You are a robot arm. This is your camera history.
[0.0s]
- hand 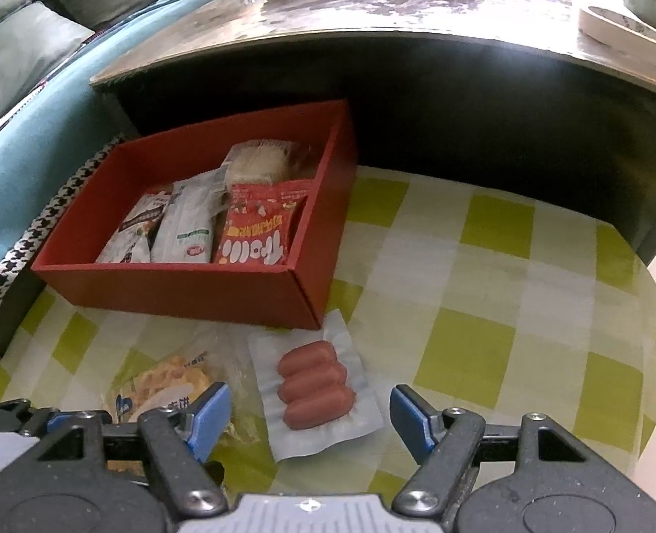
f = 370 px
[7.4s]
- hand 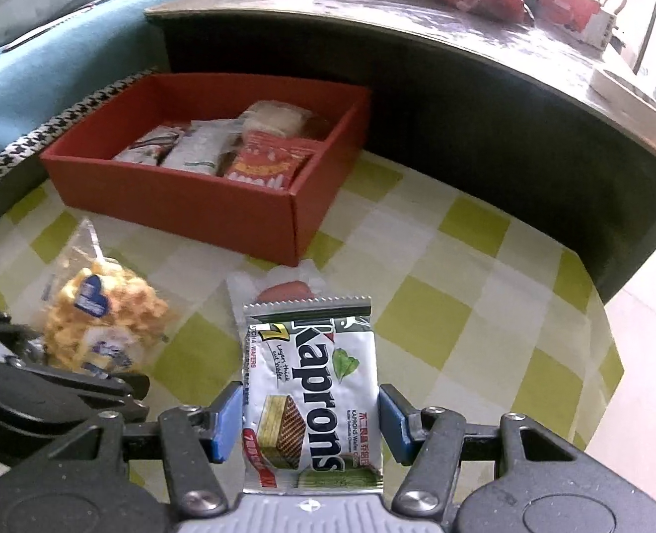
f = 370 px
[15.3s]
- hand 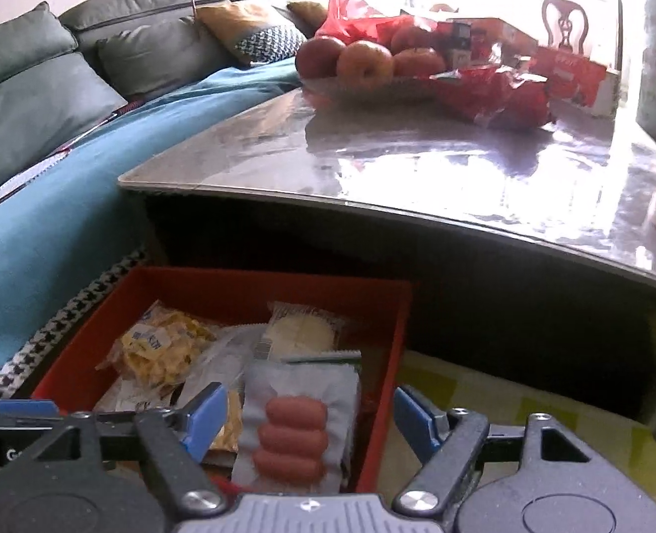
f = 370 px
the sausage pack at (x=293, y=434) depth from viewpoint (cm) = 19.5
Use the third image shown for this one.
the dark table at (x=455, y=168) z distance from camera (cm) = 28.2
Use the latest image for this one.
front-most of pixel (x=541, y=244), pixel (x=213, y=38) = pixel (x=541, y=244)
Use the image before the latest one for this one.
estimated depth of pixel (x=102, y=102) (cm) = 37.2
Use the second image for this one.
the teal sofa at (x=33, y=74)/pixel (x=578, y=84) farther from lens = teal sofa at (x=33, y=74)
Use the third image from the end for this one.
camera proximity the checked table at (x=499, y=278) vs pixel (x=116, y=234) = checked table at (x=499, y=278)
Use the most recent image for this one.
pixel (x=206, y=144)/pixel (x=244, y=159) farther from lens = pixel (x=206, y=144)
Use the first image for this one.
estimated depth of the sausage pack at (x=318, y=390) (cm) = 21.3
